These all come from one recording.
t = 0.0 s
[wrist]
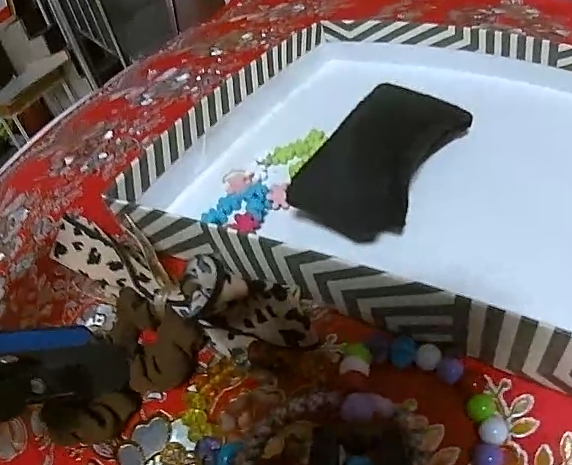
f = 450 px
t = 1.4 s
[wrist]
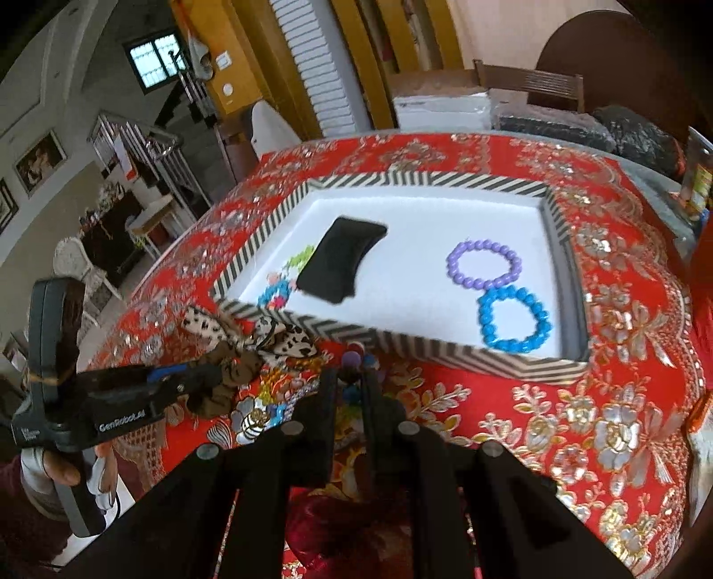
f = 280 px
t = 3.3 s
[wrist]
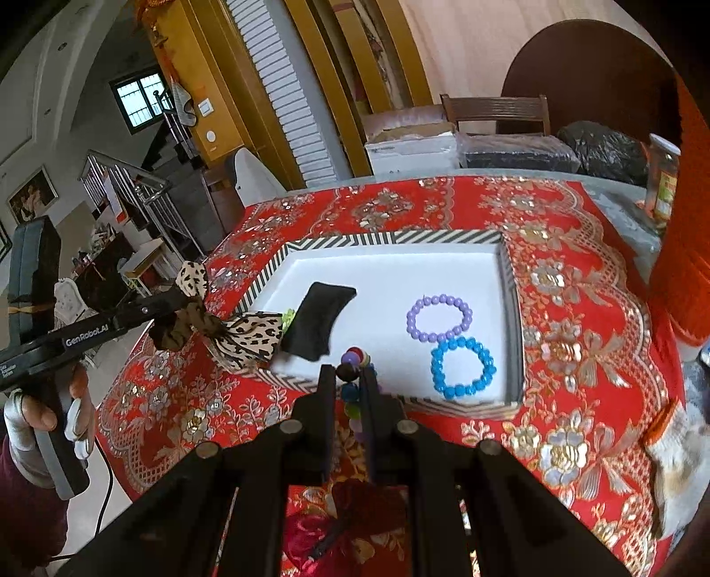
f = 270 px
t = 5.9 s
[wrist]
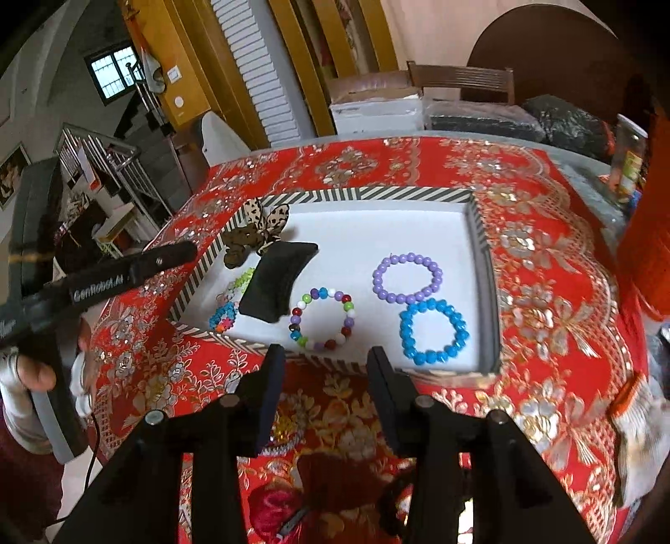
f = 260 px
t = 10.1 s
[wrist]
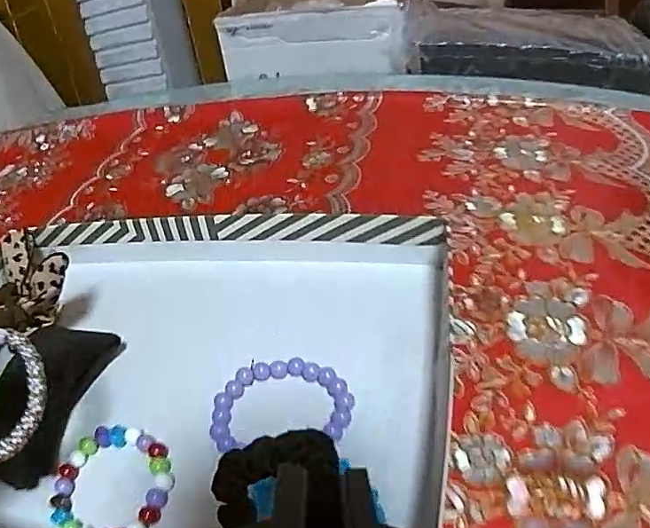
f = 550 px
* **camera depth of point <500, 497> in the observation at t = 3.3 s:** 45mm
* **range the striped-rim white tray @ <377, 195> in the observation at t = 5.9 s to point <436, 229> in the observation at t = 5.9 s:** 87mm
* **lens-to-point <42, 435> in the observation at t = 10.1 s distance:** 239mm
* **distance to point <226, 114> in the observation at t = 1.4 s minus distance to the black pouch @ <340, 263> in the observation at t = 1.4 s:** 837mm
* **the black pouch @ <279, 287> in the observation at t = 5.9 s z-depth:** 251mm
